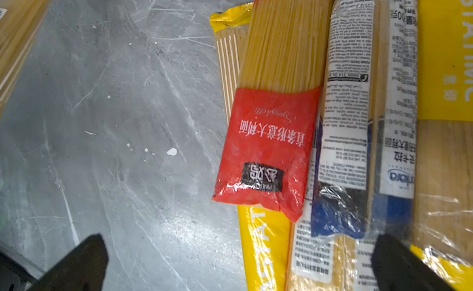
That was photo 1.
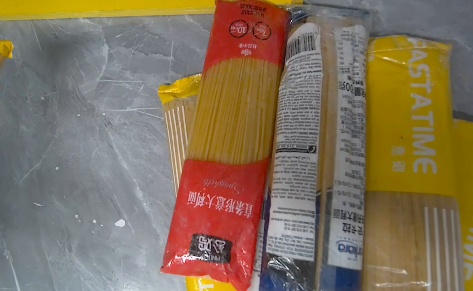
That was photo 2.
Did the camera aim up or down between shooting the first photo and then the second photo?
Up
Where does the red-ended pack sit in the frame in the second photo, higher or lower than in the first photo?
Lower
